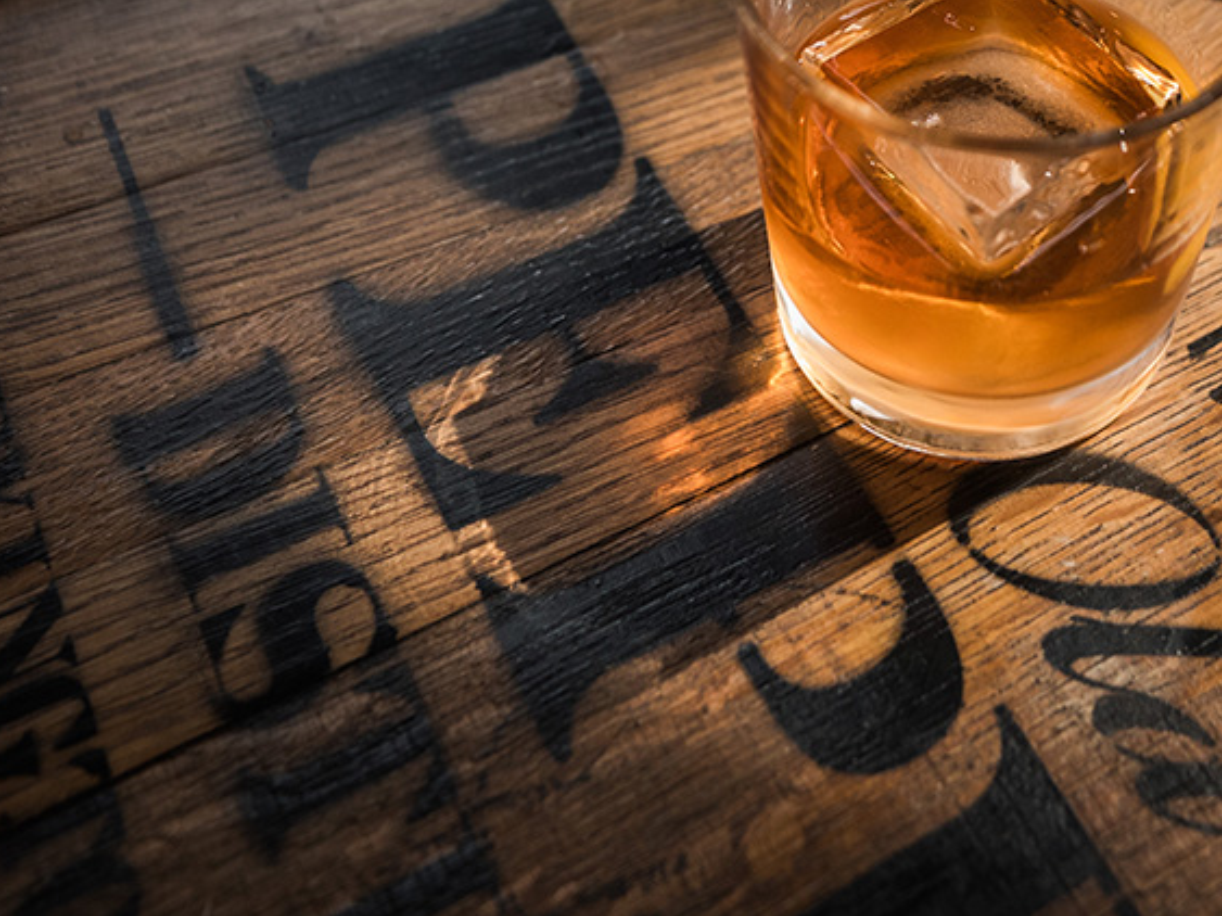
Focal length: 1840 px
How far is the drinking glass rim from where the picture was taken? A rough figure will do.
25 cm
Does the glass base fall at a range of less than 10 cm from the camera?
nope
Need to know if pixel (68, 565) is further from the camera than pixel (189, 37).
nope
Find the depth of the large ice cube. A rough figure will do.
32 cm
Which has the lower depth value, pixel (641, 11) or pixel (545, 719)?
pixel (545, 719)
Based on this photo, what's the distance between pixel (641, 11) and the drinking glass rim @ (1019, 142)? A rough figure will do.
15 cm
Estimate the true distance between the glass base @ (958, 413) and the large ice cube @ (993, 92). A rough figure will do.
6 cm
